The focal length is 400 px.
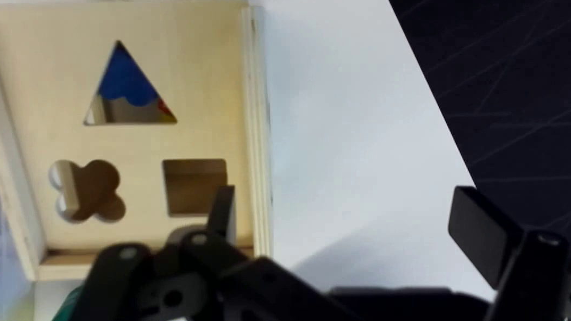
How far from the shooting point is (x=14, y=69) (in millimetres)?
225

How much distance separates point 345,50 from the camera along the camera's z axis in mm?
318

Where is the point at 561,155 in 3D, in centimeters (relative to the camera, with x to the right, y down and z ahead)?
(78.8, -1.6, 118.1)

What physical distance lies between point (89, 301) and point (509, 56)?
47.44 inches

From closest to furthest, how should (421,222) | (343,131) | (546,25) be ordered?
(343,131) < (421,222) < (546,25)

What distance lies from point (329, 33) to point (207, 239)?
0.784ft

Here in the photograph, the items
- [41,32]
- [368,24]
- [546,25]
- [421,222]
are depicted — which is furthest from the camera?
[546,25]

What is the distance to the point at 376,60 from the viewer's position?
1.055 ft

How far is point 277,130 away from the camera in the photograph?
1.109ft

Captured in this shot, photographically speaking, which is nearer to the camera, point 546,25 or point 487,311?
point 487,311

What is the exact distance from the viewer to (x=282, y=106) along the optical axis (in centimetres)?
33.1

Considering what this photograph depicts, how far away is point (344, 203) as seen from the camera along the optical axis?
14.40 inches

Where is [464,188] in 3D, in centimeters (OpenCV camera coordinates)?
(6.8, 1.1, 15.6)

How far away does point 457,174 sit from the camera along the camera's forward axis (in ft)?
1.18

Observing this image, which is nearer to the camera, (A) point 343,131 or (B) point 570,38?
(A) point 343,131

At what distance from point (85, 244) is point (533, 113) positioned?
120.6 centimetres

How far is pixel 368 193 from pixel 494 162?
974 mm

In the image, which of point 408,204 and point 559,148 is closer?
point 408,204

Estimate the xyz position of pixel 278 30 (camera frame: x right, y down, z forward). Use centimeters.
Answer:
(-0.5, -10.2, 30.9)

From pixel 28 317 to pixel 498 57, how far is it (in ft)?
3.75

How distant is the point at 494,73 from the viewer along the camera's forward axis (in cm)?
108.5

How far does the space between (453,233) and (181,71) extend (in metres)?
0.17

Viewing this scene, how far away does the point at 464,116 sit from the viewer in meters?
1.13
